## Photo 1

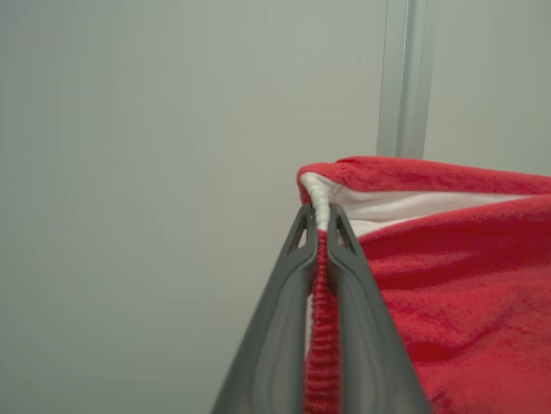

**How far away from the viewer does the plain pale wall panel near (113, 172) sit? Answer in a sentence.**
I'd say 31.8 cm.

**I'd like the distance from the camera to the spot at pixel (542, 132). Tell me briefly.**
36.9 cm or so.

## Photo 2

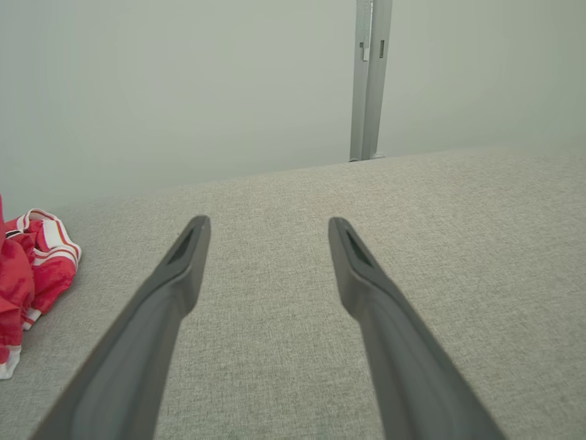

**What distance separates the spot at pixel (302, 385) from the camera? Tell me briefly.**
Approximately 18.7 cm.

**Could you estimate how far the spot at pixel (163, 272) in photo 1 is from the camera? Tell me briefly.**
About 34.7 cm from the camera.

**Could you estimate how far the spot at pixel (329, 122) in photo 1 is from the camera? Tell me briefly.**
Somewhere near 33.5 cm.

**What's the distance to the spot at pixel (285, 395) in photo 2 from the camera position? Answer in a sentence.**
It's roughly 18.2 cm from the lens.

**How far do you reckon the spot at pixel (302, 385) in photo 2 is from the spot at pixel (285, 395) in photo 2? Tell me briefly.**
roughly 1.2 cm

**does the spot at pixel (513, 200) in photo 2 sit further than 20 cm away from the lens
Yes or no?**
Yes.

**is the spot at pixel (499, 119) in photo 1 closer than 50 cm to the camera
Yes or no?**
Yes.

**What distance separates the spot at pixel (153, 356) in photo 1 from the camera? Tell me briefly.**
Roughly 36.8 cm from the viewpoint.

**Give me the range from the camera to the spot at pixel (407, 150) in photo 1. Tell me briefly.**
Maybe 35.1 cm.

